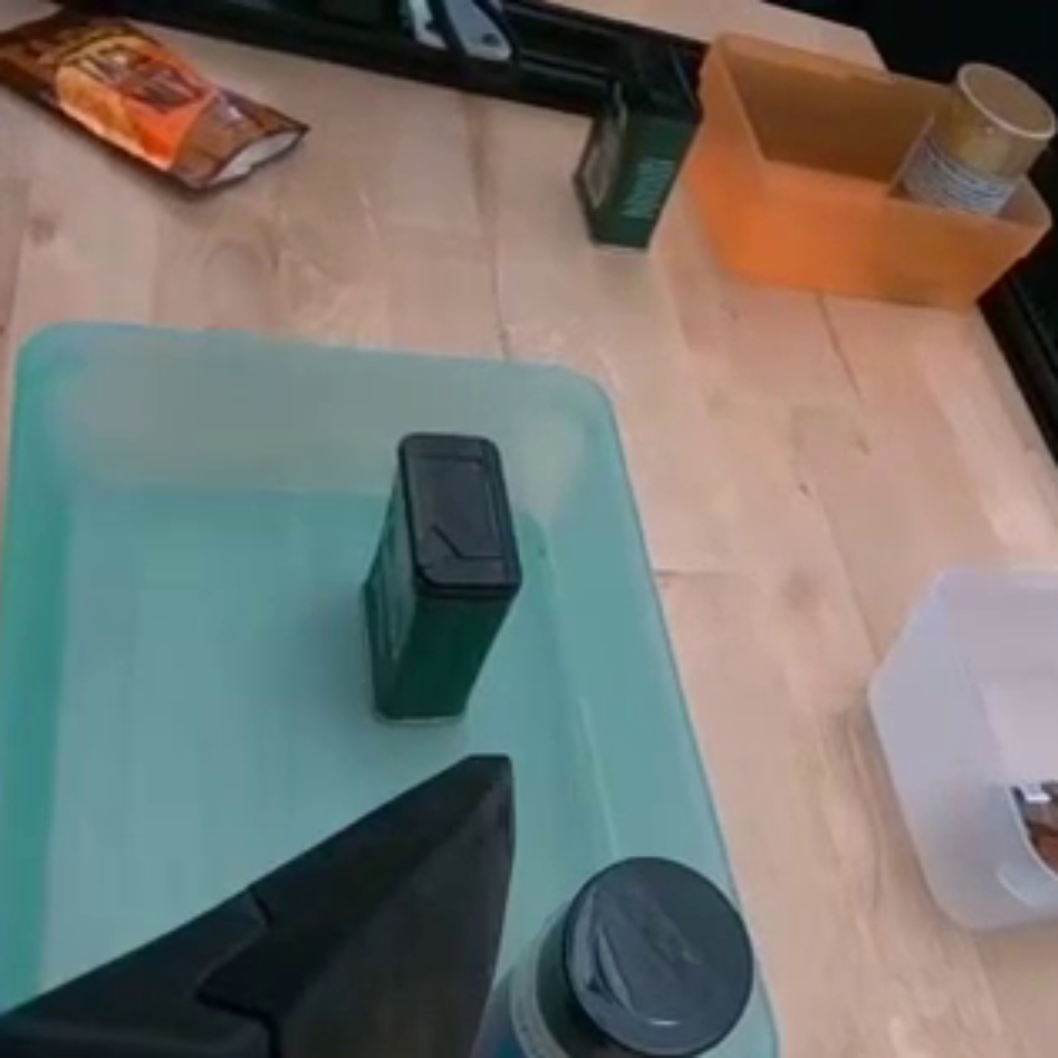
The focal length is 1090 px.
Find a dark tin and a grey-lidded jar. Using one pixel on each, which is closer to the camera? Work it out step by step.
Dark tin: at (443, 570), depth ≈ 30.4 cm
Grey-lidded jar: at (614, 996), depth ≈ 22.4 cm
Depths: 22.4 < 30.4
Answer: grey-lidded jar
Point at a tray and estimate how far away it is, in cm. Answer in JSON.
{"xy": [145, 721], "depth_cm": 33.3}
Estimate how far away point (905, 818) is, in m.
0.420
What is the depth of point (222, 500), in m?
0.386
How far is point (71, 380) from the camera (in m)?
0.330
